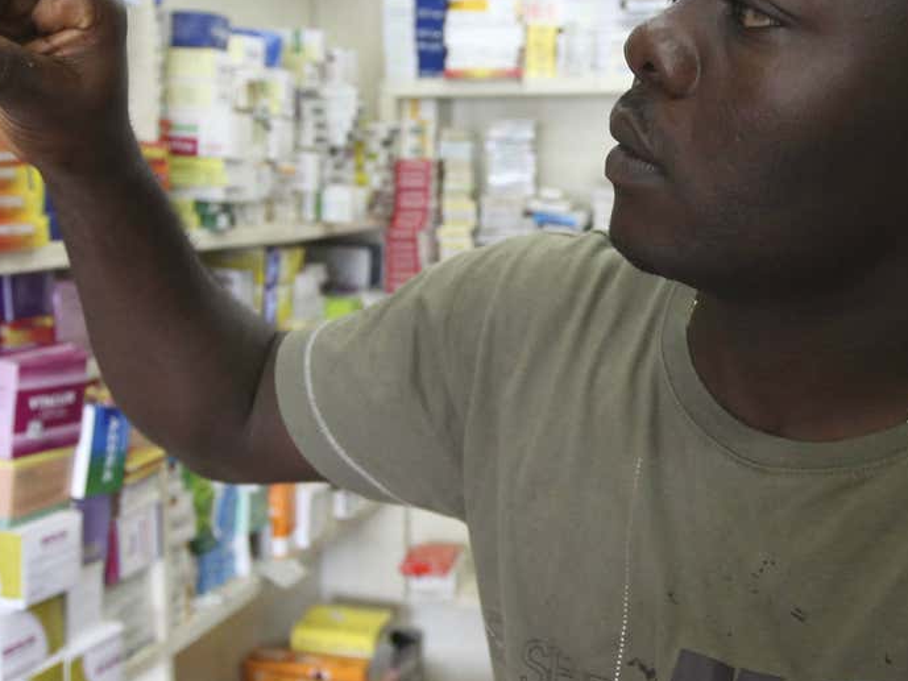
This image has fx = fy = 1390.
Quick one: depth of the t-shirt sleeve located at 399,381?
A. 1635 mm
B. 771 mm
B
